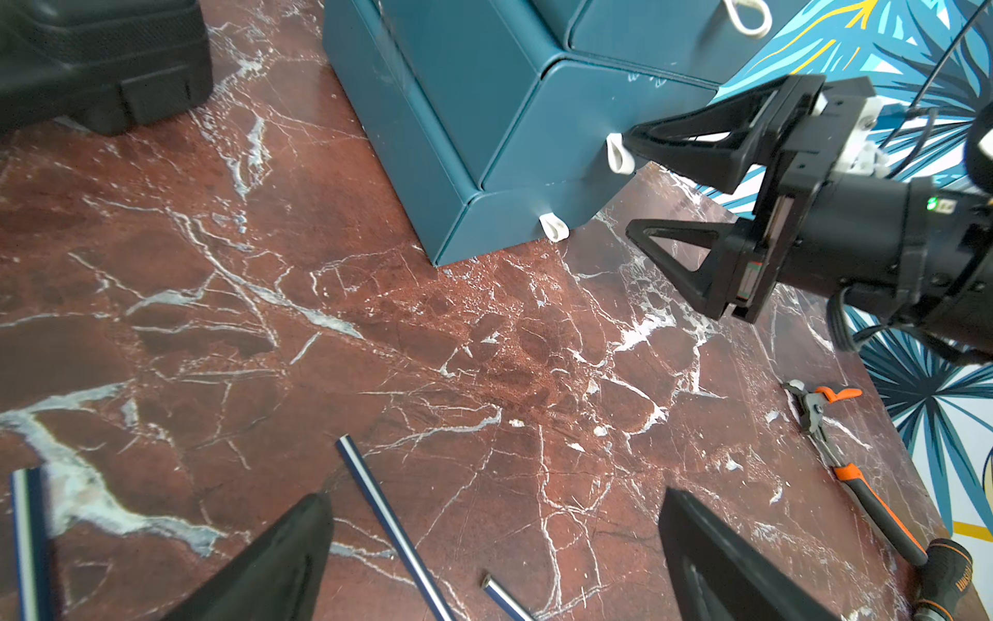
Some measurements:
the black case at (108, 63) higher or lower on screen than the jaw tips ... higher
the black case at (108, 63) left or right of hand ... left
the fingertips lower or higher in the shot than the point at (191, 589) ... higher
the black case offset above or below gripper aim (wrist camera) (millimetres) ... 110 up
